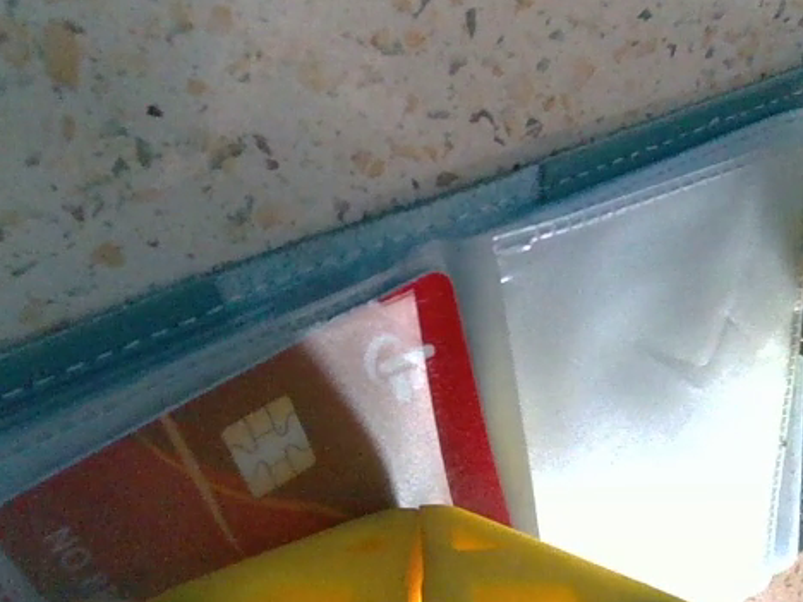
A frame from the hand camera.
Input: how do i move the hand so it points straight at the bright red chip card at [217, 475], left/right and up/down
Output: left: 23 millimetres, up: 19 millimetres
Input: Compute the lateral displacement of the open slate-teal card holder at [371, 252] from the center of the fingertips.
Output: left: 5 millimetres
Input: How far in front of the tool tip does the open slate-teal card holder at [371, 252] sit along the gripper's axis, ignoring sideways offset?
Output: 8 millimetres
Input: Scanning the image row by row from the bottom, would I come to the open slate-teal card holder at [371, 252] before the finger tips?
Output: no
